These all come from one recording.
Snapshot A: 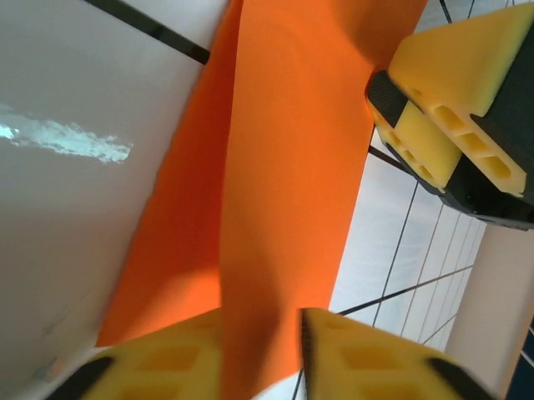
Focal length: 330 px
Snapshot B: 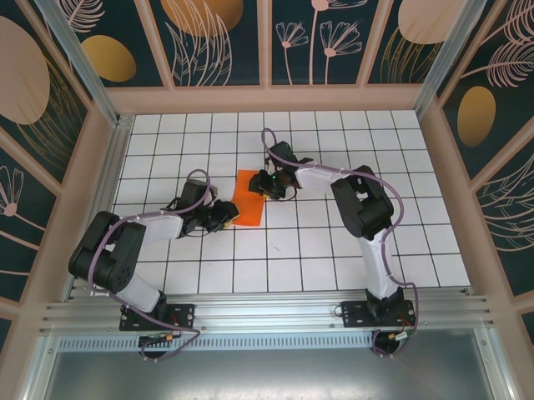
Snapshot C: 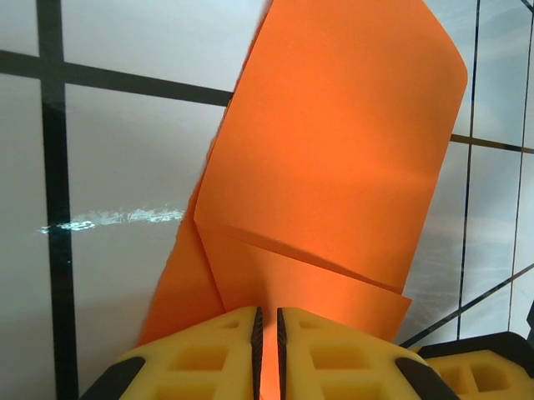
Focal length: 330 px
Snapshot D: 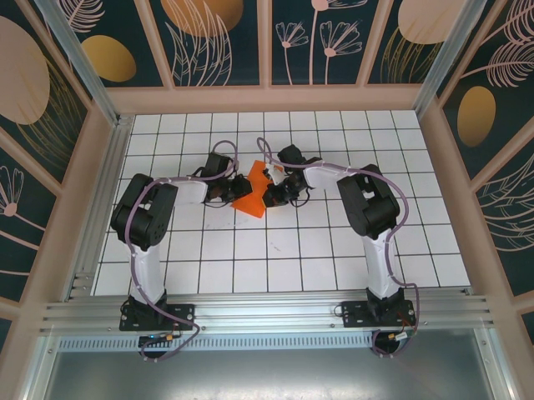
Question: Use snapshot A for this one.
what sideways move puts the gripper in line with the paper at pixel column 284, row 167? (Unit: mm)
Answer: right 5 millimeters

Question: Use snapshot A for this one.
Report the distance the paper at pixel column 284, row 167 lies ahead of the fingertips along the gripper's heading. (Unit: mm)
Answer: 49 millimeters

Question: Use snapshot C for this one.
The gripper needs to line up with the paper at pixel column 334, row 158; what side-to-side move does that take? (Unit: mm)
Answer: right 21 millimeters

